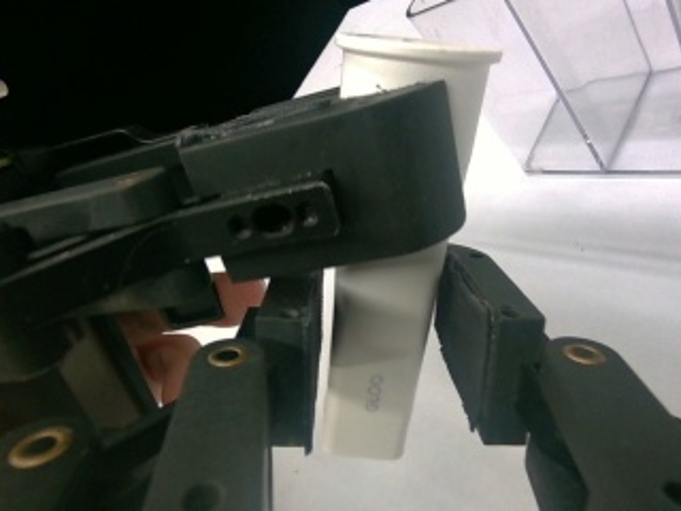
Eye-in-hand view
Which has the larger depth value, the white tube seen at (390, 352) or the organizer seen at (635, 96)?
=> The organizer, it's more distant.
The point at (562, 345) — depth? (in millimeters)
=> Depth: 73 millimeters.
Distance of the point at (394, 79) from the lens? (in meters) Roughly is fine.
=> Roughly 0.07 meters.
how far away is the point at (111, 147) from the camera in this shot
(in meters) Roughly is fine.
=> Close to 0.14 meters.
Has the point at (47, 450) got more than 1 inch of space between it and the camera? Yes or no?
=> Yes.
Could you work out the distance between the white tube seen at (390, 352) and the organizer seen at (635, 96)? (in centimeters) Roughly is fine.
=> Estimated: 13 centimeters.
